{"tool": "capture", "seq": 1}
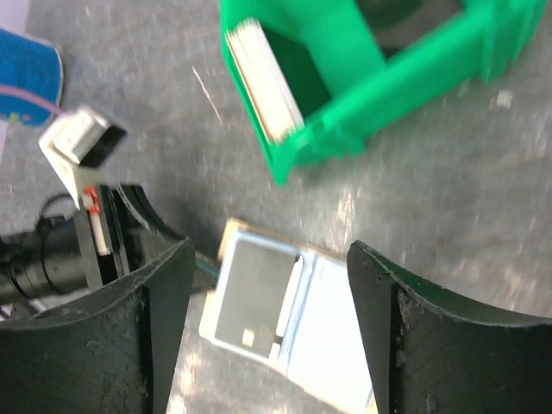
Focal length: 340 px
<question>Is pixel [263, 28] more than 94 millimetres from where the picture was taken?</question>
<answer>yep</answer>
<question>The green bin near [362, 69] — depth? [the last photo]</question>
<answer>Depth: 241 millimetres.</answer>
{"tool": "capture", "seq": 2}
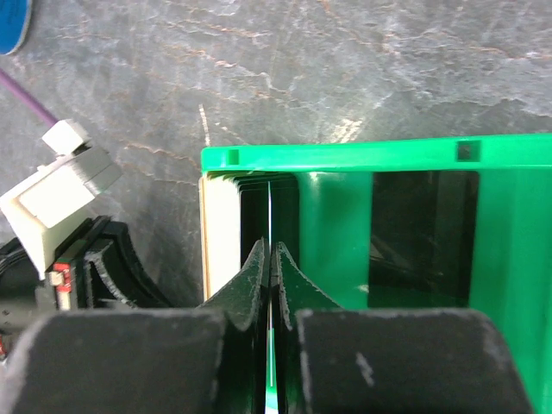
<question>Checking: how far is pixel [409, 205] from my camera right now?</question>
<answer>Maybe 184 millimetres.</answer>
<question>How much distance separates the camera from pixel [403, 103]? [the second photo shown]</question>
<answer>It's 184 millimetres away.</answer>
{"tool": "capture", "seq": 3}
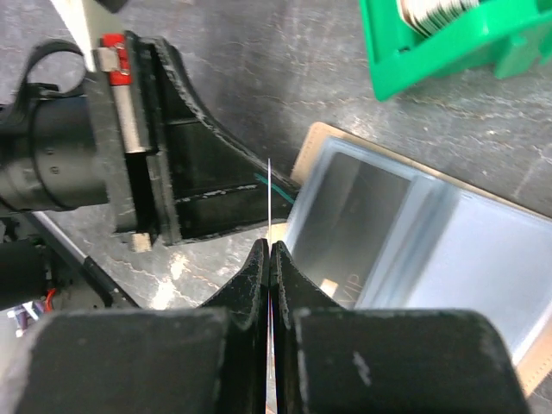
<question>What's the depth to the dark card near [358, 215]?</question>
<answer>It's roughly 190 millimetres from the lens.</answer>
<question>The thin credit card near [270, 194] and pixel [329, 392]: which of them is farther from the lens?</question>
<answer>The more distant is the thin credit card near [270, 194].</answer>
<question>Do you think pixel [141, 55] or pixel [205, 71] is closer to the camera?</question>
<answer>Pixel [141, 55], it seems.</answer>
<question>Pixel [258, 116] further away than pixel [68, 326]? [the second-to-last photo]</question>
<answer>yep</answer>
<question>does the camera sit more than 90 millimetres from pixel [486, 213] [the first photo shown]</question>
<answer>yep</answer>
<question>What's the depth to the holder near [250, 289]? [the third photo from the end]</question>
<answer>It's about 268 millimetres away.</answer>
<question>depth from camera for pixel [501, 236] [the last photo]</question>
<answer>Pixel [501, 236] sits about 165 millimetres away.</answer>
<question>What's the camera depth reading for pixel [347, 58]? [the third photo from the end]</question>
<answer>Close to 247 millimetres.</answer>
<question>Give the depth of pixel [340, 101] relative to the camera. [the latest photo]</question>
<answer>Somewhere near 195 millimetres.</answer>
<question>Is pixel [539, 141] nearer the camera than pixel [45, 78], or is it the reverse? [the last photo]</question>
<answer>Pixel [539, 141] is in front.</answer>
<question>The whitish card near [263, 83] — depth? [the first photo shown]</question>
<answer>Looks like 215 millimetres.</answer>
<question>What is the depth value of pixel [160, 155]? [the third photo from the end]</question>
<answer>Approximately 340 millimetres.</answer>
